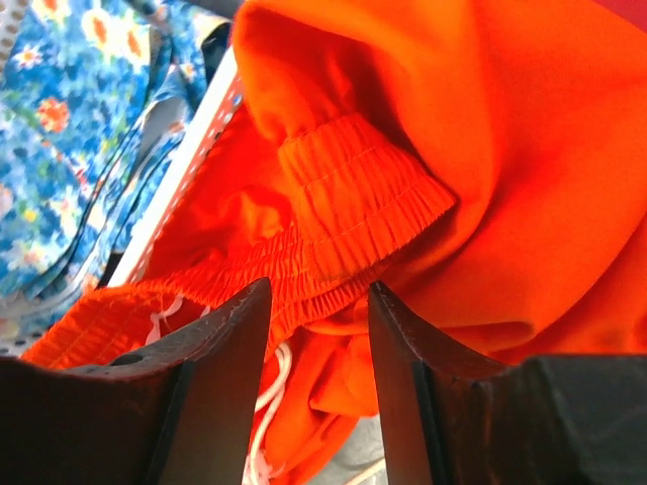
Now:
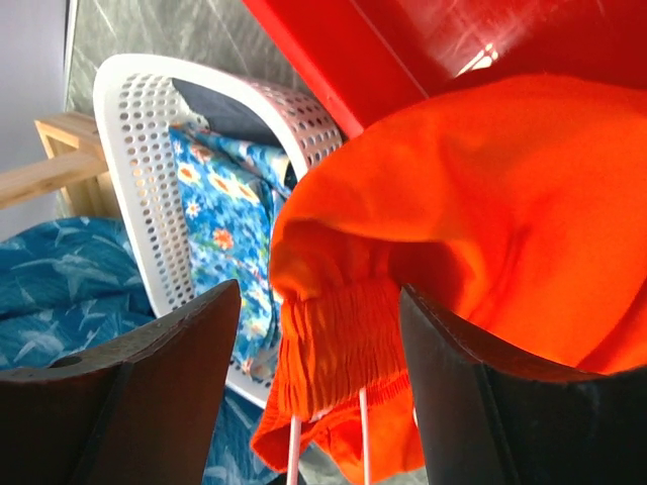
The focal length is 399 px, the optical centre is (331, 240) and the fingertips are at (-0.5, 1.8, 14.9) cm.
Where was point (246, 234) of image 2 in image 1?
[95, 117]
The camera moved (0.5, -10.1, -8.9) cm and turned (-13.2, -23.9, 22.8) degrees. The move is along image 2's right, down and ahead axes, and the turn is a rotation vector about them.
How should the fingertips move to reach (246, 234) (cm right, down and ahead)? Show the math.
In image 1: (95, 117)
Lens distortion: small
With the camera's turn undone = (95, 117) rotated by (13.2, 23.9, -22.8) degrees = (230, 103)
Shift in y = 103 - 234 = -131 px
Pixels from centre = 103 - 240 = -137 px
Depth = (focal length * move down - pixels from centre * move ahead) / shift = (399 * (-10.1) - (-137) * (-8.9)) / (-131) = (-4029.9 - 1219.3) / (-131) = -5249.2 / (-131) = 40.1 cm
Right of the camera = (x - centre x) * depth / focal length = (246 - 331) * 40.1 / 399 = -8.5 cm
Down from the camera = (y - centre y) * depth / focal length = (234 - 240) * 40.1 / 399 = -0.6 cm
From the fingertips = (right, down, depth) - fingertips = (-8.5, -0.6, 40.1) - (-0.5, 1.8, 14.9) = (-8.0, -2.4, 25.2) cm
Would the fingertips close on that exact spot? no
